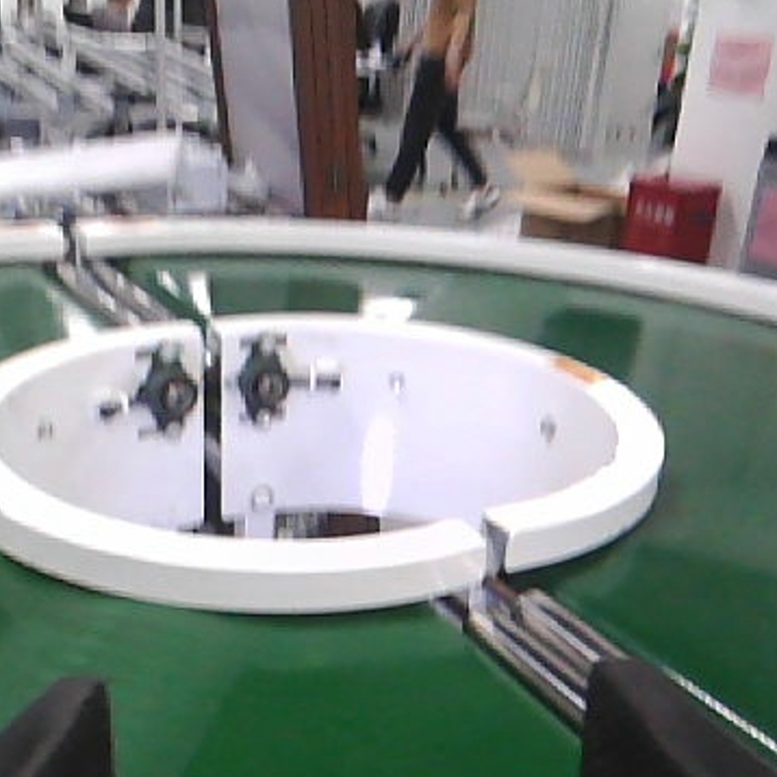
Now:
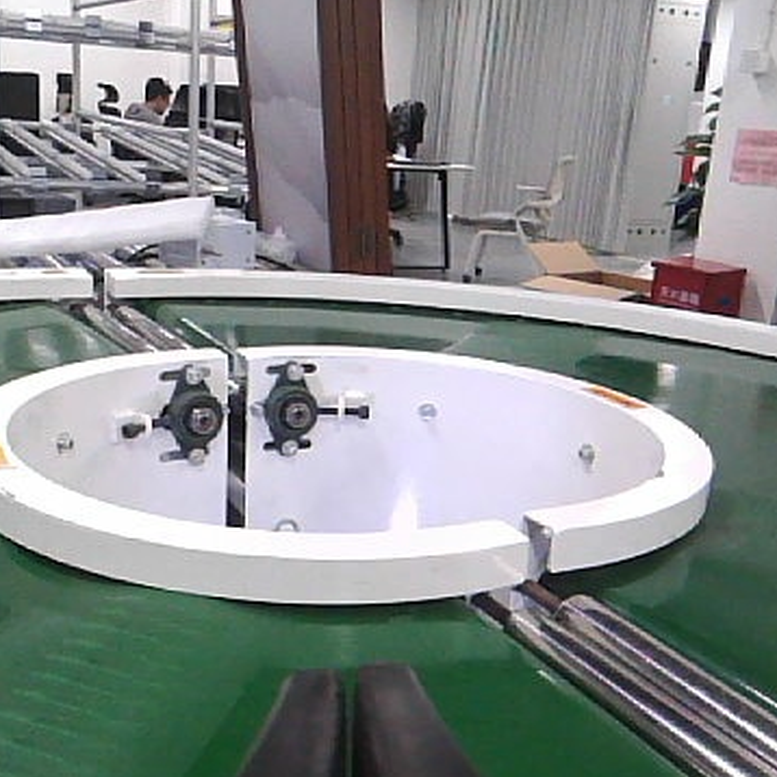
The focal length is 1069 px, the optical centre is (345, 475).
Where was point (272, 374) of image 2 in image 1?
[245, 348]
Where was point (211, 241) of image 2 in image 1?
[182, 184]
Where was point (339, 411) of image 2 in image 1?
[311, 382]
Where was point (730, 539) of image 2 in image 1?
[678, 523]
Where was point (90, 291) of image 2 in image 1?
[62, 251]
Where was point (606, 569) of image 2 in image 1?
[558, 566]
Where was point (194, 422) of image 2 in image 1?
[170, 399]
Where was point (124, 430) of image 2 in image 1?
[102, 411]
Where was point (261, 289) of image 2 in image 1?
[233, 244]
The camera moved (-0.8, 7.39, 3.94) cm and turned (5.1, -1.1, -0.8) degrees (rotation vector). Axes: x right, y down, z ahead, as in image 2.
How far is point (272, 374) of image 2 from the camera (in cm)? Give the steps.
Match in image 1: (245, 348)
Lens distortion: small
Corrected for the turn = (245, 348) rotated by (-5.1, 1.1, 0.8) degrees = (267, 443)
Shift in y = 443 - 374 = 69 px
Pixels from centre = 443 - 475 = -32 px
Depth = (focal length × move down - pixels from centre × move ahead) / shift = (1069 × 7.39 - (-32) × 3.94) / 69 = (7899.91 - (-126.08)) / 69 = 8025.99 / 69 = 116.3 cm
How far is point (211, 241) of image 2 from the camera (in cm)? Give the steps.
Match in image 1: (182, 184)
Lens distortion: small
Corrected for the turn = (182, 184) rotated by (-5.1, 1.1, 0.8) degrees = (209, 283)
Shift in y = 283 - 241 = 42 px
Pixels from centre = 283 - 475 = -192 px
Depth = (focal length × move down - pixels from centre × move ahead) / shift = (1069 × 7.39 - (-192) × 3.94) / 42 = (7899.91 - (-756.48)) / 42 = 8656.39 / 42 = 206.1 cm
